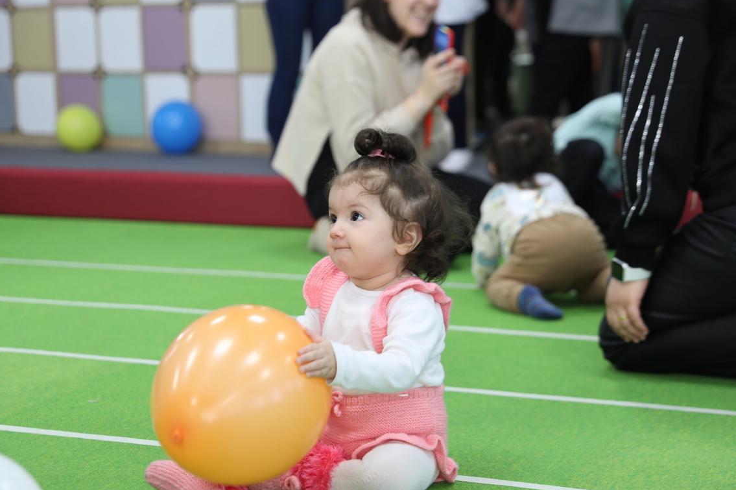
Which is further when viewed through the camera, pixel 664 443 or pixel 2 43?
pixel 2 43

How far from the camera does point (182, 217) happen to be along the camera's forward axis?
4.93 m

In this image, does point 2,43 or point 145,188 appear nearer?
point 145,188

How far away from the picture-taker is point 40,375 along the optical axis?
2.51m

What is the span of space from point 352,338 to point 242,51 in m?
4.32

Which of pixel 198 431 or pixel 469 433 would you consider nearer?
pixel 198 431

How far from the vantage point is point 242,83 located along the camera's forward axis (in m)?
5.92

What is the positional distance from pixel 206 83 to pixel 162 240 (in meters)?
1.80

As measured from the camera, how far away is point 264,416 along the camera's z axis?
1.53 meters

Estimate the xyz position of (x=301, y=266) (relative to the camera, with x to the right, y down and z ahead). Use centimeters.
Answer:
(-27, 9, 390)

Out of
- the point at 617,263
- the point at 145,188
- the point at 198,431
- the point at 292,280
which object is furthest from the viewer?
the point at 145,188

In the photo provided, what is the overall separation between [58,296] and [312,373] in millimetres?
2061

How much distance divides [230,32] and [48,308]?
3.05m

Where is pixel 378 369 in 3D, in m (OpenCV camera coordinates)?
(0.02, 0.21, 1.65)

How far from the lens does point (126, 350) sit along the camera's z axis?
108 inches

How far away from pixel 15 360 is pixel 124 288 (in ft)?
2.95

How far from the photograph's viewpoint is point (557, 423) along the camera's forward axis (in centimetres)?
224

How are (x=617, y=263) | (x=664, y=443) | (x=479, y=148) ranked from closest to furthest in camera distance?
(x=664, y=443), (x=617, y=263), (x=479, y=148)

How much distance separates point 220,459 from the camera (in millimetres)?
1524

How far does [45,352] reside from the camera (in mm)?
2727

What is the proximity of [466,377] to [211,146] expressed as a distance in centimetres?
384

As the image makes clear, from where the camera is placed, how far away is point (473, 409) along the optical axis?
232 cm

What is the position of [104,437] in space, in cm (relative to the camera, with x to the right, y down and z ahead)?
(-57, 42, 209)
